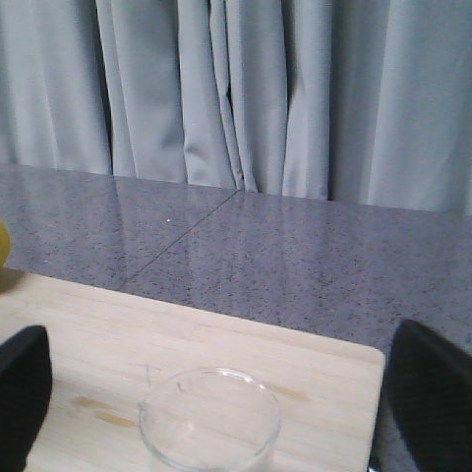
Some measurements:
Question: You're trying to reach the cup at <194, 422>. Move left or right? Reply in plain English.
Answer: Left, I think.

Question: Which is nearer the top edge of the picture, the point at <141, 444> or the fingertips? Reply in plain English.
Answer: The fingertips are nearer the top of the picture than the point at <141, 444>.

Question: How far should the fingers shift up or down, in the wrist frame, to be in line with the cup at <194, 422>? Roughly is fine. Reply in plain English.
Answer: Jog 6 cm down.

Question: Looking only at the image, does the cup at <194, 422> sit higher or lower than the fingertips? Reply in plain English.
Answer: The cup at <194, 422> is lower in the image.

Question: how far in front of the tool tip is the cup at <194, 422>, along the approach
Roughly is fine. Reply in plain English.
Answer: 5 cm more.

